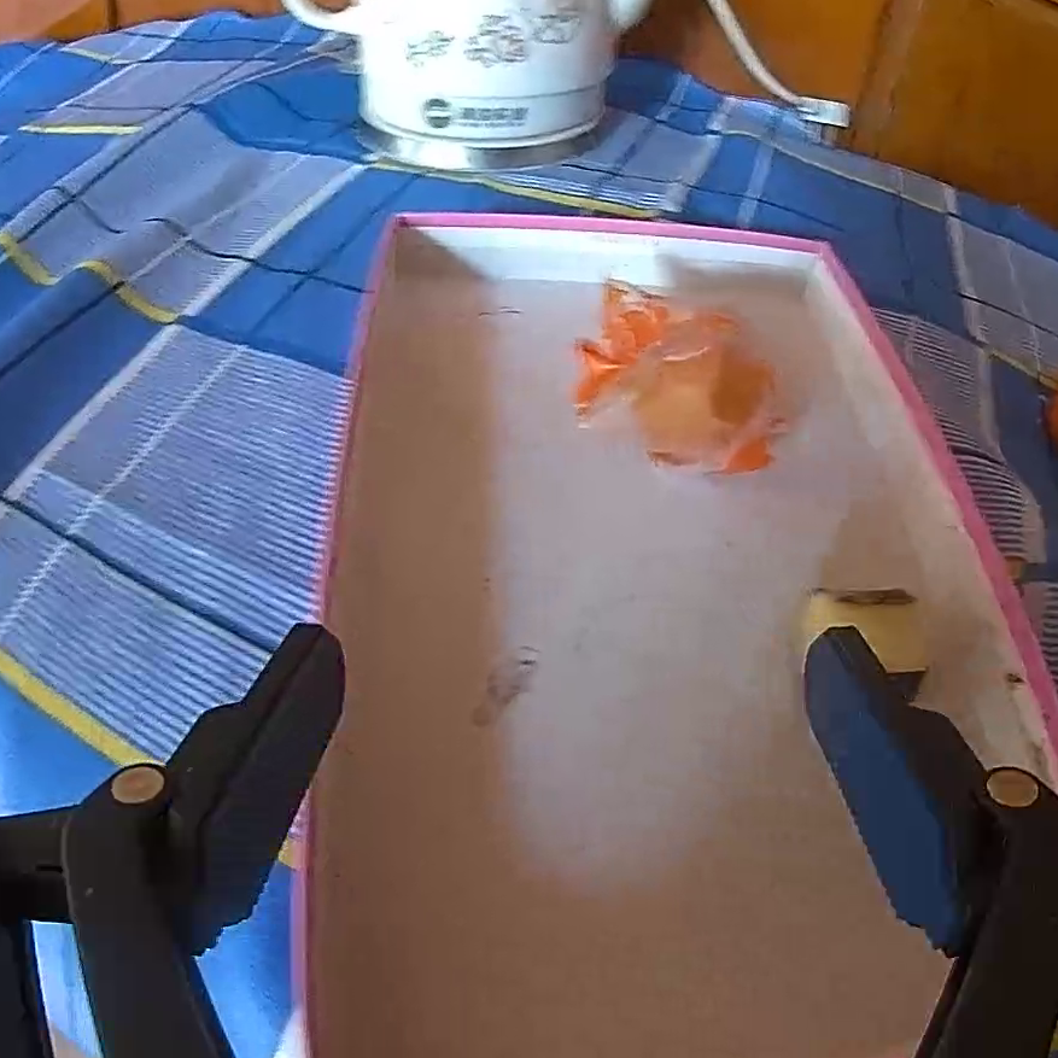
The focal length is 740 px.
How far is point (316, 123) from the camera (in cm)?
41.3
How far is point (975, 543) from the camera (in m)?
0.201
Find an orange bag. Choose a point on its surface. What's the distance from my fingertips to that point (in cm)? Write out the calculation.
Where the fingertips would meet: pixel (570, 627), depth ≈ 13.1 cm
Orange bag: pixel (701, 395), depth ≈ 21.3 cm
Forward = object depth - fingertip depth = 21.3 - 13.1 = 8.2 cm
Right of the fingertips ≈ 3.8 cm
Down from the fingertips ≈ -4.6 cm
Distance = √(forward² + right² + down²) = √(8.2² + 3.8² + (-4.6)²) = 10.1 cm
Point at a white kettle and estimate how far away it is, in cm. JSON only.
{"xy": [487, 19], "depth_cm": 33.0}
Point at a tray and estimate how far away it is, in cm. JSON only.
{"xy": [594, 912], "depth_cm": 14.4}
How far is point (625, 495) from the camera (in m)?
0.232
